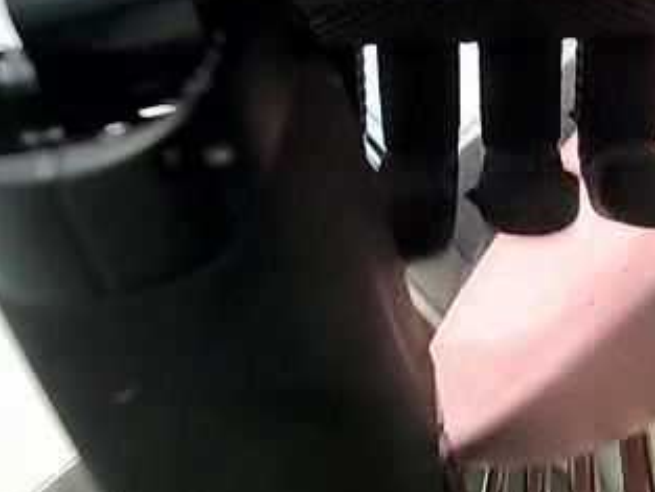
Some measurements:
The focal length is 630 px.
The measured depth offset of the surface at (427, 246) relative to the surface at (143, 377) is 0.045 m.
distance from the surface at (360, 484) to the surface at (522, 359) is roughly 0.050 m
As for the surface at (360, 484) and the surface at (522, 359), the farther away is the surface at (522, 359).
